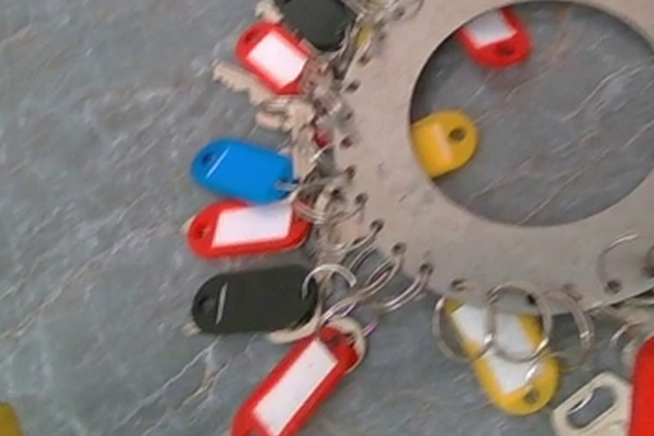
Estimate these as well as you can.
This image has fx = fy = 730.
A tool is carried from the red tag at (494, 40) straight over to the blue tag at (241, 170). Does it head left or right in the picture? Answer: left
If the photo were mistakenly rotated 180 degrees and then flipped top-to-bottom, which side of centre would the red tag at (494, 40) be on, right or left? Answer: left
